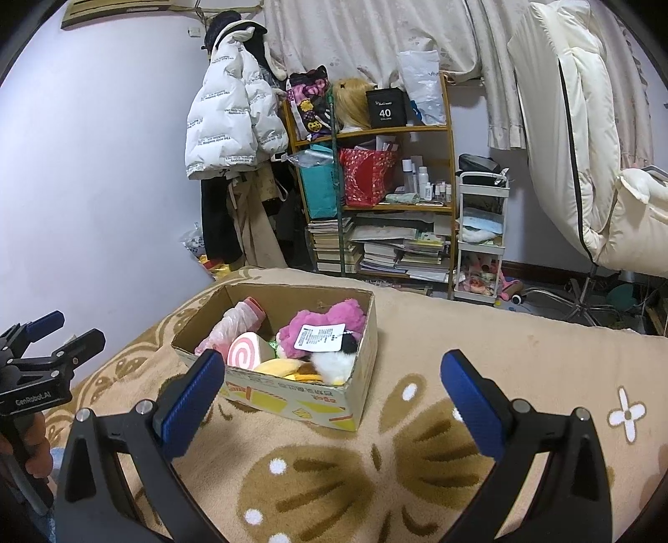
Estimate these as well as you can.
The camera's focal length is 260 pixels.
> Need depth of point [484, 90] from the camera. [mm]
Approximately 764 millimetres.
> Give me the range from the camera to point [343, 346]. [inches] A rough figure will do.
Approximately 10 inches.
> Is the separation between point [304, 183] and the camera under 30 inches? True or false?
False.
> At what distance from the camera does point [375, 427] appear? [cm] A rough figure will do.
Approximately 27 centimetres.
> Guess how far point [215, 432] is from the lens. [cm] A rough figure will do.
Approximately 28 centimetres.
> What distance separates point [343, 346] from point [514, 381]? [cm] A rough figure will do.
Approximately 25 centimetres.
